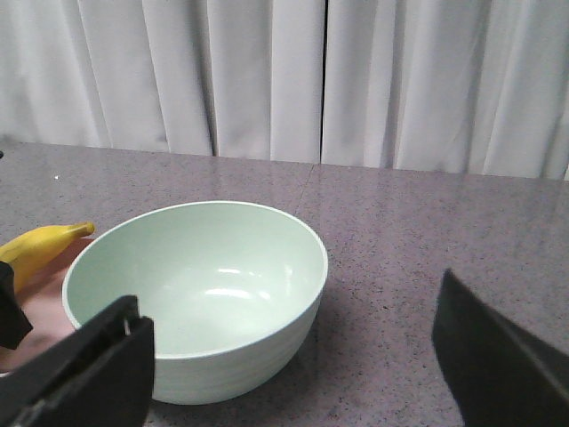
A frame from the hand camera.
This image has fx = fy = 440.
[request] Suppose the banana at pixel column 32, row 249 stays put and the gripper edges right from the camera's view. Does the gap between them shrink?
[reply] no
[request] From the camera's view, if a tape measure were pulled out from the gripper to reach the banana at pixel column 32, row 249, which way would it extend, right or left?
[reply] left
